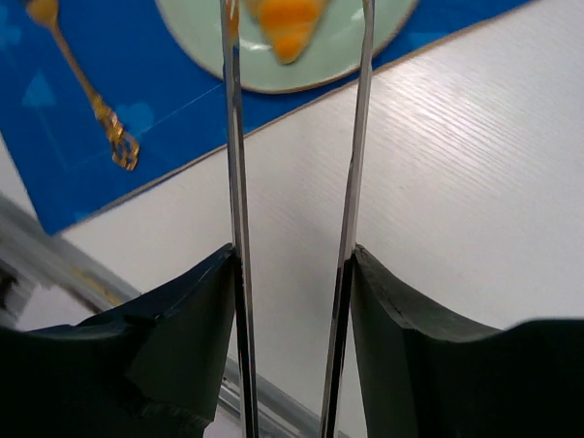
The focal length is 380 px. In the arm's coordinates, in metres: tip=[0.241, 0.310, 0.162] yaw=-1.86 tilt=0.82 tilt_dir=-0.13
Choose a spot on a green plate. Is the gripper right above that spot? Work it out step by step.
Green plate: pixel (334, 46)
Where the gripper would land: (334, 217)
Error right in the image ≈ 0.000 m
Error up in the image ≈ 0.122 m
Image right, in the arm's axes = (cos(yaw), sin(yaw)) = (cos(-1.86), sin(-1.86)) = (-0.285, -0.958)
Image up, in the arm's axes = (-sin(yaw), cos(yaw)) = (0.958, -0.285)
Move = error right × image right + error up × image up = 0.000 × (-0.285, -0.958) + 0.122 × (0.958, -0.285) = (0.117, -0.035) m
New position = tip + move = (0.241, 0.310) + (0.117, -0.035) = (0.358, 0.275) m
Distance to move = √(0.117² + (-0.035)²) = 0.122 m
Lined up (within 0.02 m)? 0.122 ≥ 0.02, so no
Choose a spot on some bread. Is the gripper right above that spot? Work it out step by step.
Bread: pixel (286, 12)
Where the gripper would land: (334, 217)
Error right in the image ≈ -0.029 m
Error up in the image ≈ 0.137 m
Image right, in the arm's axes = (cos(yaw), sin(yaw)) = (cos(-1.86), sin(-1.86)) = (-0.285, -0.958)
Image up, in the arm's axes = (-sin(yaw), cos(yaw)) = (0.958, -0.285)
Move = error right × image right + error up × image up = -0.029 × (-0.285, -0.958) + 0.137 × (0.958, -0.285) = (0.140, -0.011) m
New position = tip + move = (0.241, 0.310) + (0.140, -0.011) = (0.381, 0.299) m
Distance to move = √(0.140² + (-0.011)²) = 0.140 m
Lined up (within 0.02 m)? 0.140 ≥ 0.02, so no
